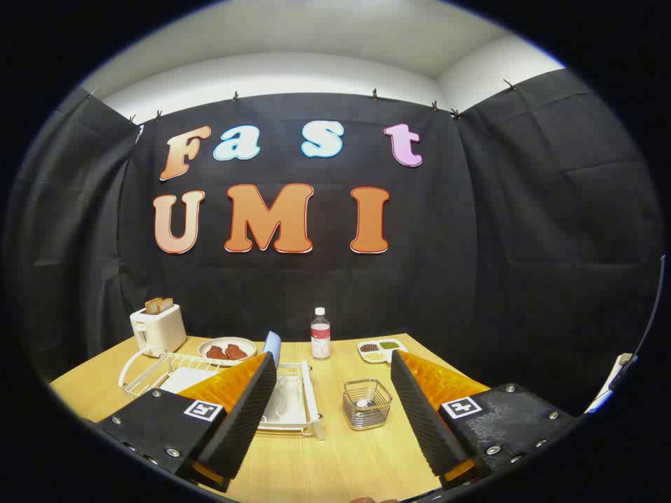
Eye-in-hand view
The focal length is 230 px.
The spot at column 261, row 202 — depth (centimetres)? Roughly 83.4 centimetres.
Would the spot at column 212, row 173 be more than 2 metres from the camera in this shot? no
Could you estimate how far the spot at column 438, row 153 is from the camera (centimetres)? It's roughly 91.1 centimetres from the lens.
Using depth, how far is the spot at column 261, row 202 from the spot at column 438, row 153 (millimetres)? It's about 839 millimetres.
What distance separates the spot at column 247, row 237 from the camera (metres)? Roughly 0.828 metres from the viewpoint.
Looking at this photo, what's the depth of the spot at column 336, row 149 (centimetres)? I'd say 88.1 centimetres.
